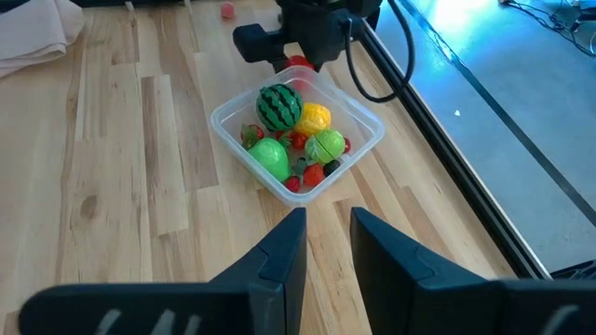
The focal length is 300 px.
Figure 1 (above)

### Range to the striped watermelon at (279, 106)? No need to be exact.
383 millimeters

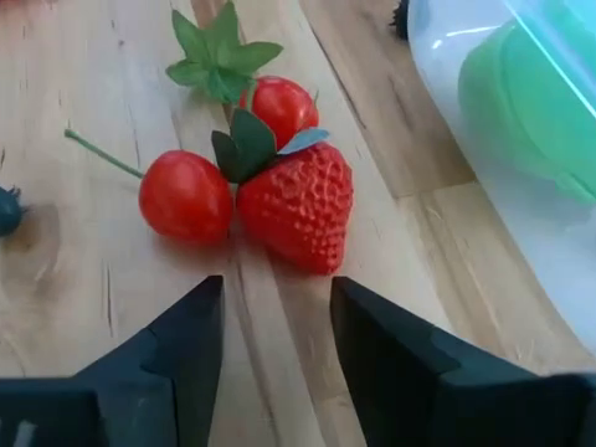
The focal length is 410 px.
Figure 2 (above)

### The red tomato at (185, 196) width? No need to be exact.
25 millimeters

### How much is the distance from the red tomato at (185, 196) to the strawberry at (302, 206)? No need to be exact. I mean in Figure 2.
30 millimeters

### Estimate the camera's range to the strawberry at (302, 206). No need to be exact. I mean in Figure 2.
102 millimeters

